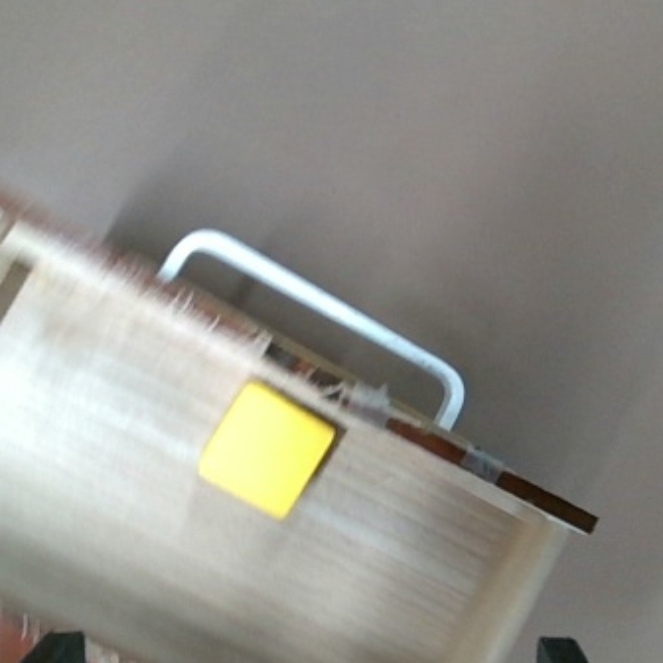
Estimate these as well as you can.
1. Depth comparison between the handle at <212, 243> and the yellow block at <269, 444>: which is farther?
handle
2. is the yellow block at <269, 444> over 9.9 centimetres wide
No
